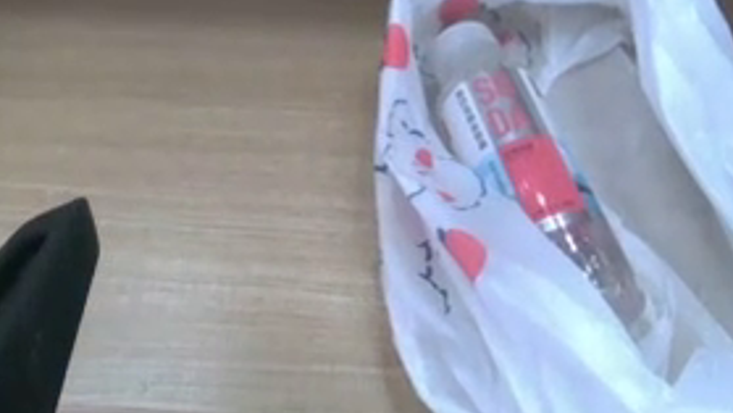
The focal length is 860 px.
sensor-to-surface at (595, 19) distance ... 21.1 inches
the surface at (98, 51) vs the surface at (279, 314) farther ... The surface at (98, 51)
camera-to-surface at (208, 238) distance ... 17.6 inches
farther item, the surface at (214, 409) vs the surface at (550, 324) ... The surface at (214, 409)
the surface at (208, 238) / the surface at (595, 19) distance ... 10.6 inches
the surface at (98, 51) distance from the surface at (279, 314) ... 8.4 inches
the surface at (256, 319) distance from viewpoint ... 16.6 inches
